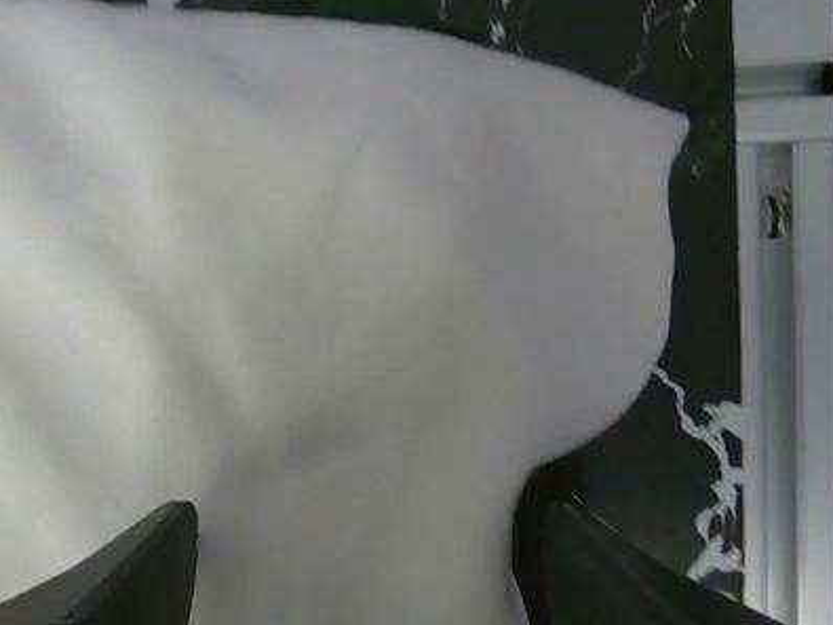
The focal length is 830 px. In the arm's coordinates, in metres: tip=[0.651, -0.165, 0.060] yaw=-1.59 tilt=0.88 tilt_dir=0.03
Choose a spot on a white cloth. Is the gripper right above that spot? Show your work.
White cloth: pixel (53, 267)
Where the gripper would land: (369, 518)
Gap right in the picture ≈ -0.060 m
Gap up in the picture ≈ 0.048 m
Picture right, in the arm's axes = (cos(yaw), sin(yaw)) = (cos(-1.59), sin(-1.59)) = (-0.019, -1.000)
Picture up, in the arm's axes = (-sin(yaw), cos(yaw)) = (1.000, -0.019)
Move = gap right · picture right + gap up · picture up = -0.060 · (-0.019, -1.000) + 0.048 · (1.000, -0.019) = (0.049, 0.059) m
Target = tip + move = (0.651, -0.165) + (0.049, 0.059) = (0.700, -0.106) m
Length of the move = √(0.049² + 0.059²) = 0.077 m
Lined up (within 0.02 m)? 0.077 ≥ 0.02, so no
